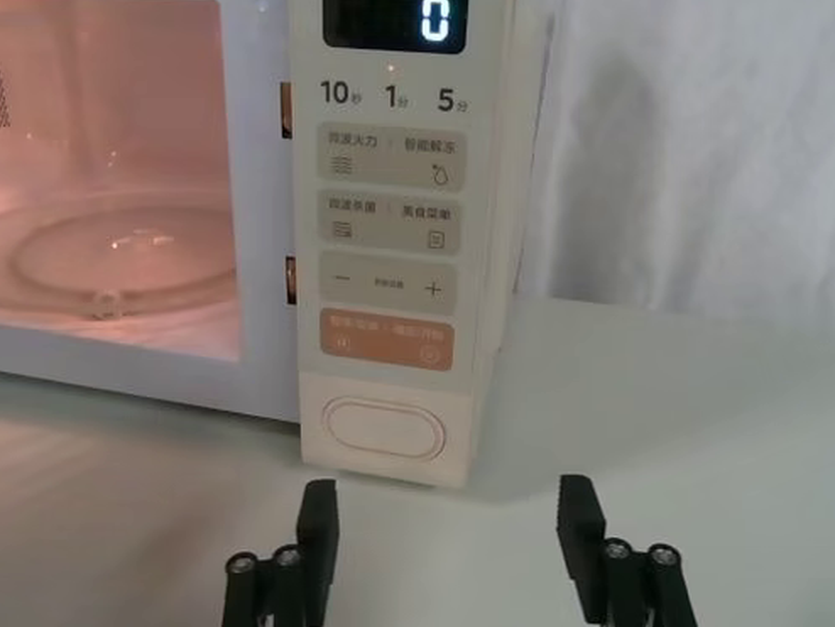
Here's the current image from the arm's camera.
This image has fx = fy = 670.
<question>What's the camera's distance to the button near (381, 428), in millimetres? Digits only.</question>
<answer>305</answer>
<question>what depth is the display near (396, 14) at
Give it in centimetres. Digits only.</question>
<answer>23</answer>
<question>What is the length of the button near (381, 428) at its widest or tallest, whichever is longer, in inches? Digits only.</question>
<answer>2</answer>
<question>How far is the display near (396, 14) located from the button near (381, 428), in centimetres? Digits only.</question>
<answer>18</answer>
